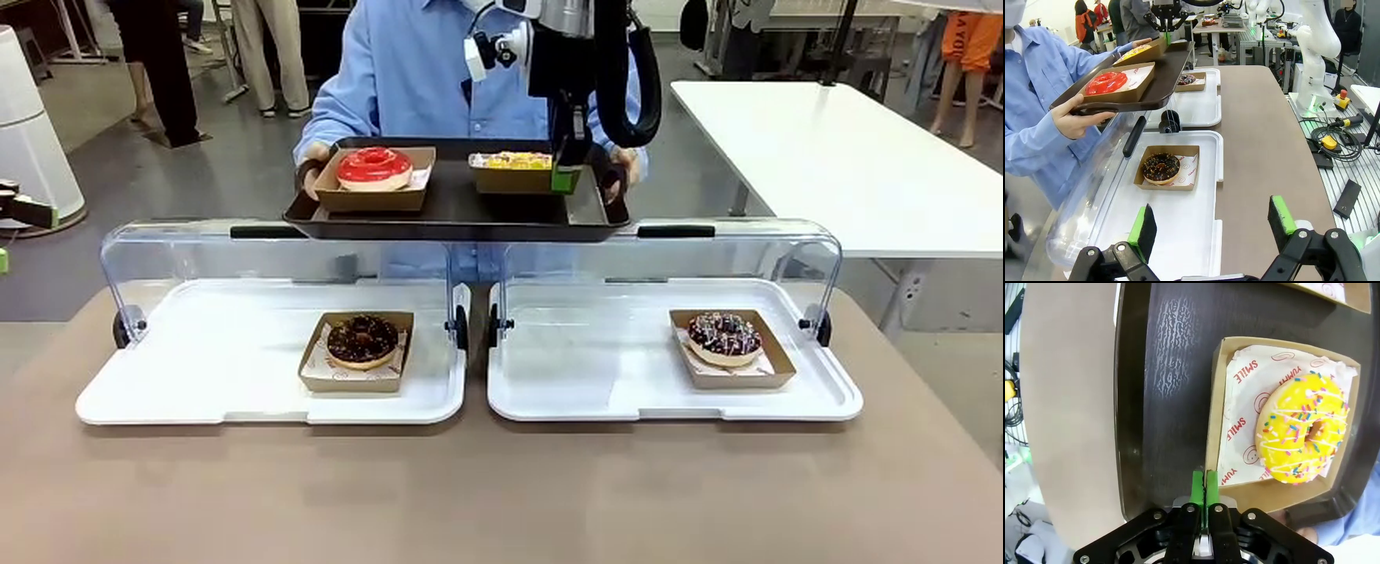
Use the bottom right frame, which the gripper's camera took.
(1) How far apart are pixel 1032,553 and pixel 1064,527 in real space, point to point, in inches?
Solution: 55.9 inches
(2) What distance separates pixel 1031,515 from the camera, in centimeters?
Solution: 163.5 centimeters
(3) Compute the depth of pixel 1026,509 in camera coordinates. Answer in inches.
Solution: 63.5 inches
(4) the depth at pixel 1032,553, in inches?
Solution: 47.0 inches
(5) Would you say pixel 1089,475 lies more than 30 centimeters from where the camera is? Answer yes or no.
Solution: yes
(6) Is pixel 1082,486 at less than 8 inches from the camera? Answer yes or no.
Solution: no
